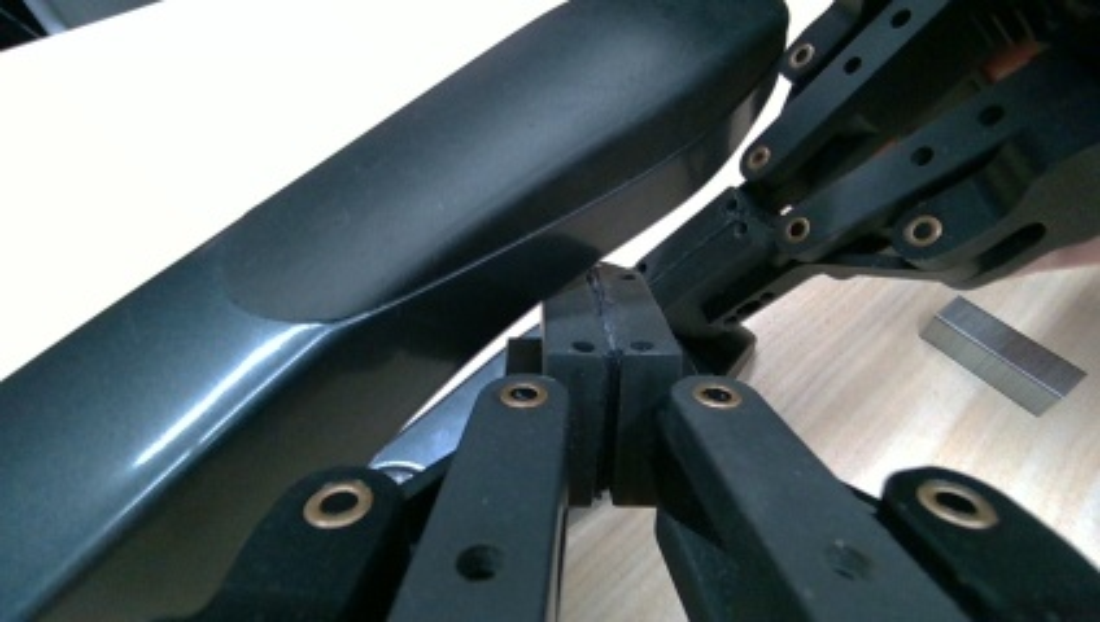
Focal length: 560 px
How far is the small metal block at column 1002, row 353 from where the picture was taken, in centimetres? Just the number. 14.6
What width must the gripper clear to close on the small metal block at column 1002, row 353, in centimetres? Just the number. 1.5
